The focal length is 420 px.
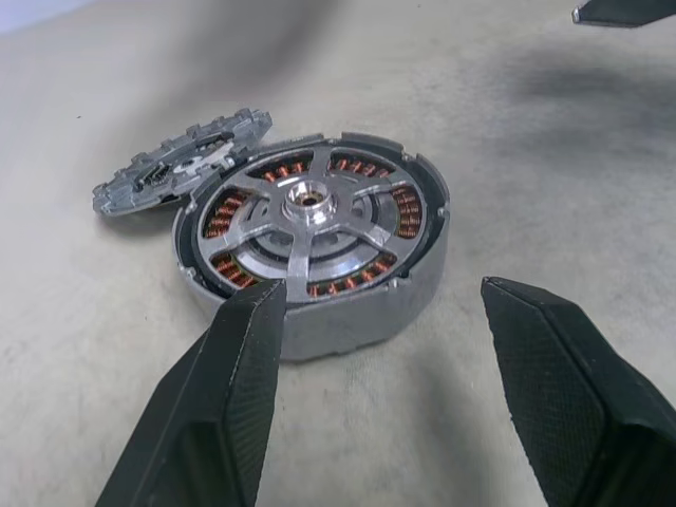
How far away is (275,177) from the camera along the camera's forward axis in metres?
0.169

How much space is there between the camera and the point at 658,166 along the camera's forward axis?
172 mm

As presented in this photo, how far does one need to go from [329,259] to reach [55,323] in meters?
0.108

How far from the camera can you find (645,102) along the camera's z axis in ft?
0.675

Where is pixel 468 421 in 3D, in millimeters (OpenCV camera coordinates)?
(35, 44, 110)

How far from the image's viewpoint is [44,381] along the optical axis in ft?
0.447

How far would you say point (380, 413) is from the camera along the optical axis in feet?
0.376

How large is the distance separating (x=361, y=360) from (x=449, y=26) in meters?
0.281

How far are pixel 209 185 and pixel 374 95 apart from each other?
12.6cm

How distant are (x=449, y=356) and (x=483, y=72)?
0.653 ft

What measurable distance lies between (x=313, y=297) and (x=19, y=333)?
0.117 meters

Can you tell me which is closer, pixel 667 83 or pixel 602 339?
pixel 602 339

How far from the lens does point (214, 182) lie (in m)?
0.171

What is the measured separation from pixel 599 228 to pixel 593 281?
0.090 ft

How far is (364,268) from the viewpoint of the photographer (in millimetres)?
129

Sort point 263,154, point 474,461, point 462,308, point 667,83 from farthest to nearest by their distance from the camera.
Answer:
point 667,83 > point 263,154 > point 462,308 > point 474,461

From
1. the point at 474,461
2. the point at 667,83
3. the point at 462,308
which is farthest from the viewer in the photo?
the point at 667,83

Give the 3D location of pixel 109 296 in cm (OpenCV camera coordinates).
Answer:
(-8.9, 1.6, 16.0)

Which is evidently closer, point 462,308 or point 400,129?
point 462,308

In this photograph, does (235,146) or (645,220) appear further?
(235,146)

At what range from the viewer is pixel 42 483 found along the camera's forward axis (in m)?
0.113

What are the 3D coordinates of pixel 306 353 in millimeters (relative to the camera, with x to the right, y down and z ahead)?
(-9, 30, 127)

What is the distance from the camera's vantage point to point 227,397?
0.201ft
